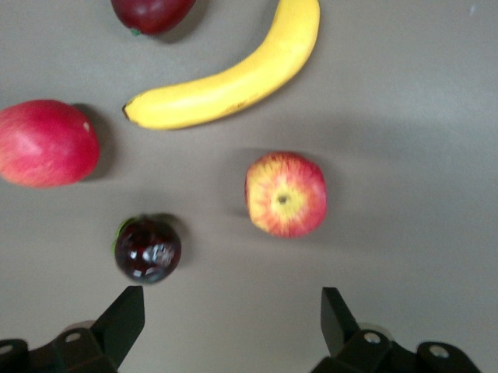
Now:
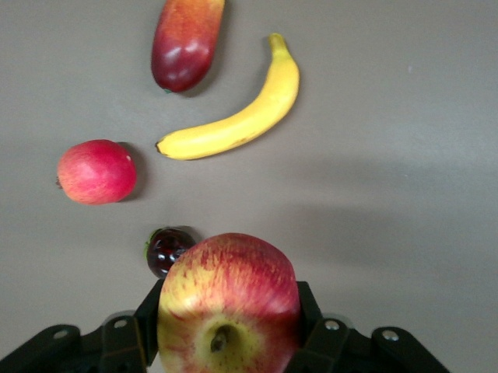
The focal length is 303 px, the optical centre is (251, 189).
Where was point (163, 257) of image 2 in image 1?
[134, 256]
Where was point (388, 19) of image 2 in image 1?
out of view
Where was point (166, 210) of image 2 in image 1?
[141, 194]
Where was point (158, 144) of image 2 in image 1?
[126, 108]
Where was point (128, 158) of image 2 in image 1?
[86, 126]
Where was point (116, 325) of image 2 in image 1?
on the gripper
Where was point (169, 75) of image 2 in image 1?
[136, 8]
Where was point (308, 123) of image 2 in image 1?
[327, 83]
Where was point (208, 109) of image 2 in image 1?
[193, 61]
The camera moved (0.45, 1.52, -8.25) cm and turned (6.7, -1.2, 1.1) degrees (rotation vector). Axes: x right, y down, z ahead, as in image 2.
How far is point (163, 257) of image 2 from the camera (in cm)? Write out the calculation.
Same point in image 1: (134, 256)
Lens distortion: small
Without the rotation = (134, 256) rotated by (-6.7, 1.2, -1.1) degrees = (139, 296)
Shift in y = 296 - 257 = 39 px
Pixels from centre = 296 - 189 = 107 px
Depth = (focal length * move down - pixels from centre * move ahead) / shift = (303 * 1.52 - 107 * (-8.25)) / 39 = (460.56 - (-882.75)) / 39 = 1343.31 / 39 = 34.4 cm
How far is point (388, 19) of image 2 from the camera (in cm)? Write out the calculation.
Same point in image 1: out of view, so can't triangulate
Estimated depth: about 34.0 cm
